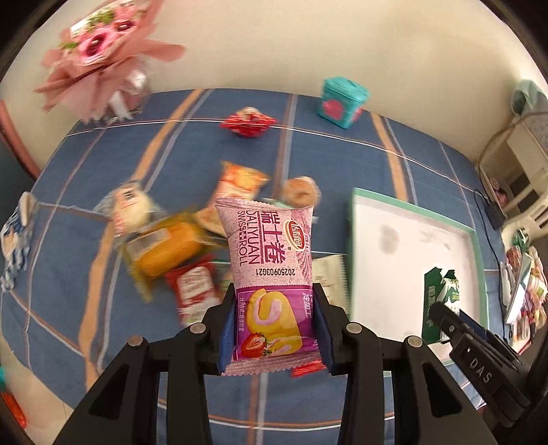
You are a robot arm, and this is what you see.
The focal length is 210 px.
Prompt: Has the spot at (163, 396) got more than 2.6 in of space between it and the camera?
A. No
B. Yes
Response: B. Yes

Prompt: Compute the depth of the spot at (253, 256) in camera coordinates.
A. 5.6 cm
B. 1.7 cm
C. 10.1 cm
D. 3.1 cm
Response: C. 10.1 cm

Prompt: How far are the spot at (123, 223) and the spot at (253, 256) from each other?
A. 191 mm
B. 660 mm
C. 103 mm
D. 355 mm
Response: A. 191 mm

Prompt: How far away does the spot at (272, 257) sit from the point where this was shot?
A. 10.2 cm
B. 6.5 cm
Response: A. 10.2 cm

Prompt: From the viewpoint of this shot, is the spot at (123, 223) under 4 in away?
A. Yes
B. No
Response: B. No

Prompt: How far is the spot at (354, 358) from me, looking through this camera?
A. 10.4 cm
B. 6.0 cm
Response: B. 6.0 cm

